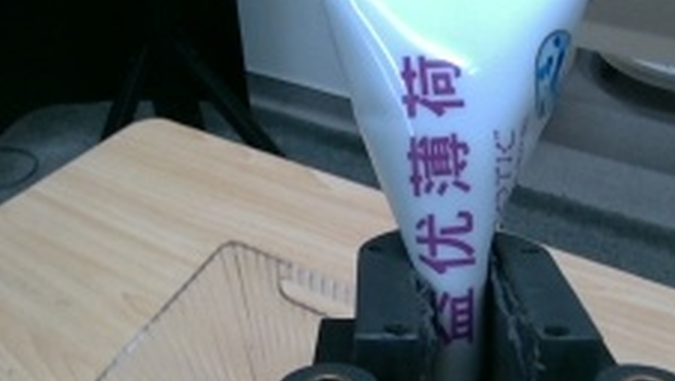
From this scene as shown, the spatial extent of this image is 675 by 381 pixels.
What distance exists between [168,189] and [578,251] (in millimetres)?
994

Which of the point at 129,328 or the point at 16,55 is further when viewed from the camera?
the point at 16,55

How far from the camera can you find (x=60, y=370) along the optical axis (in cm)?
38.8

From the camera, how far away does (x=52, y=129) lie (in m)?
1.815

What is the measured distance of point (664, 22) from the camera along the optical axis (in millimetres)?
1204

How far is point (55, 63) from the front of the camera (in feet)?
5.366

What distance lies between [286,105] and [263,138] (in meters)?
0.287

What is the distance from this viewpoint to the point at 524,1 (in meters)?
0.084

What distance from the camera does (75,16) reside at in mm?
1631

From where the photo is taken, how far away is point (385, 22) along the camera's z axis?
0.279 feet

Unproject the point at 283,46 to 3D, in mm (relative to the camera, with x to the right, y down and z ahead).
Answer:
(-131, -365, 1702)

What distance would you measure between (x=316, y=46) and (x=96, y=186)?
3.844 feet

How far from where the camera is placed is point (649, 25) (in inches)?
48.03

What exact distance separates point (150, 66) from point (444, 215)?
4.970 feet

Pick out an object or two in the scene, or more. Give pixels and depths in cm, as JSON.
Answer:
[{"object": "white tube", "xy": [462, 111], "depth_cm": 8.6}]

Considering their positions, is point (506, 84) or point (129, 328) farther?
point (129, 328)

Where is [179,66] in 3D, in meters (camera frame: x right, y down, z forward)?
(-0.351, -0.275, 1.519)

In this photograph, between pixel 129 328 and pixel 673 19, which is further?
pixel 673 19
